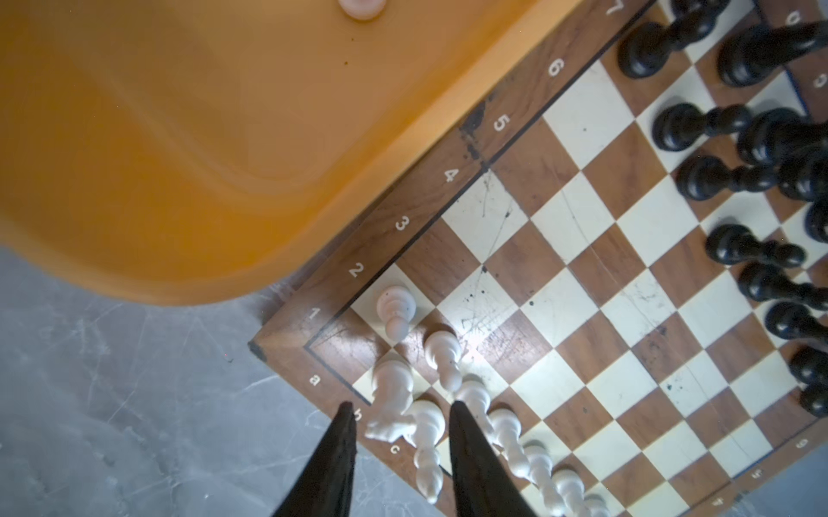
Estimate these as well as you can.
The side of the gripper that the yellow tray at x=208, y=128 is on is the left.
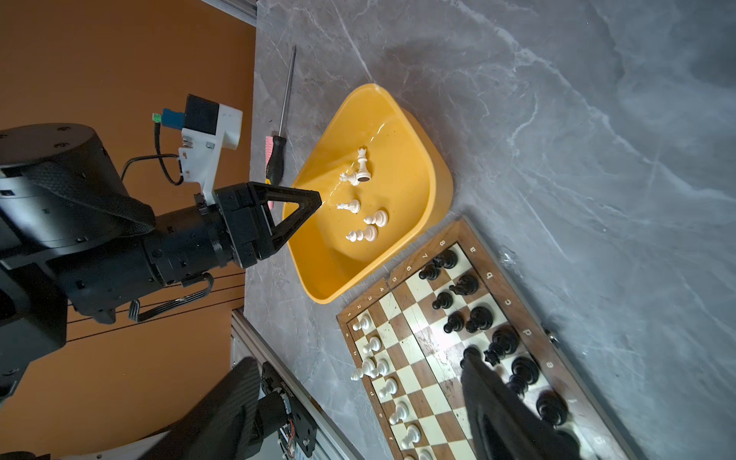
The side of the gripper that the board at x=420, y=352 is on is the right.
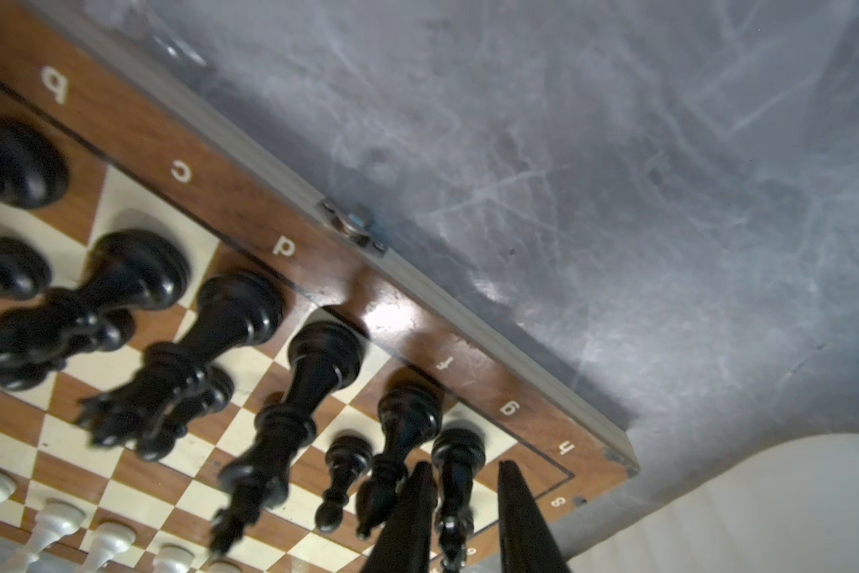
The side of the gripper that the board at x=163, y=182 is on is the left.
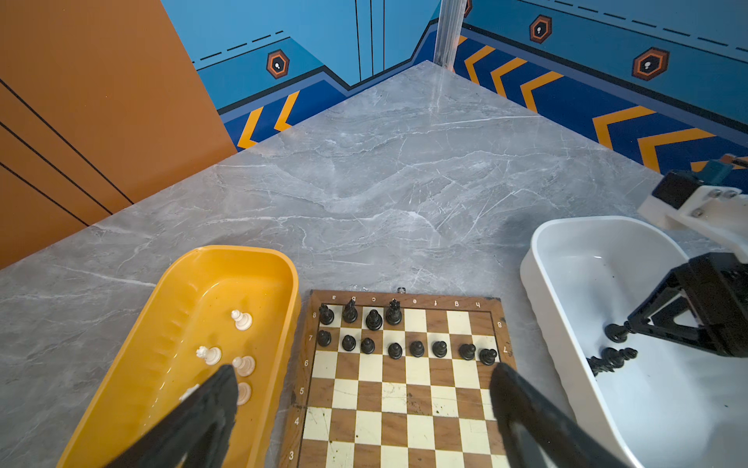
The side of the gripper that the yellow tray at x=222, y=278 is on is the left.
